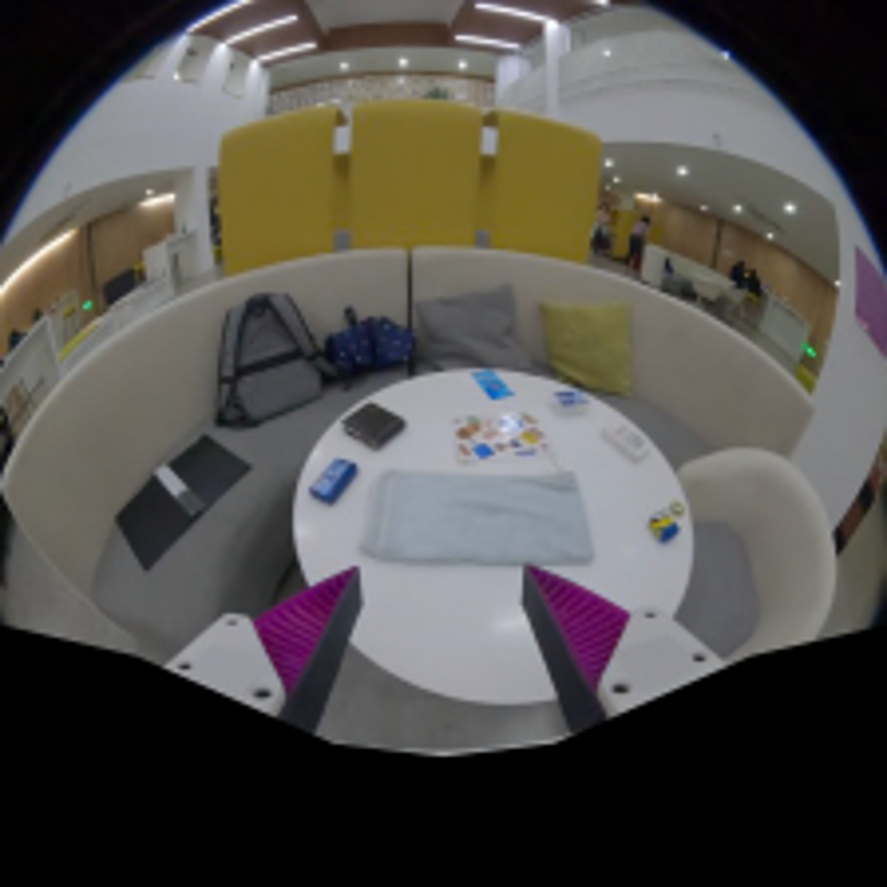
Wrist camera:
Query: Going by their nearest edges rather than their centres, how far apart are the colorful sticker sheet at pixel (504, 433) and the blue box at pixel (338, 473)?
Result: about 206 millimetres
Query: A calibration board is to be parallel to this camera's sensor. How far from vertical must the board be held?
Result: about 43 degrees
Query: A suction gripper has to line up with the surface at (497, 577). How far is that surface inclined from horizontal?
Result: about 0 degrees
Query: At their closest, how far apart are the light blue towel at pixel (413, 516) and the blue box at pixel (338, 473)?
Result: about 42 millimetres
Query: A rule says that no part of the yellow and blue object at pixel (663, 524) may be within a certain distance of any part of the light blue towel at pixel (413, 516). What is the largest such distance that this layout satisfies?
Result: about 139 millimetres
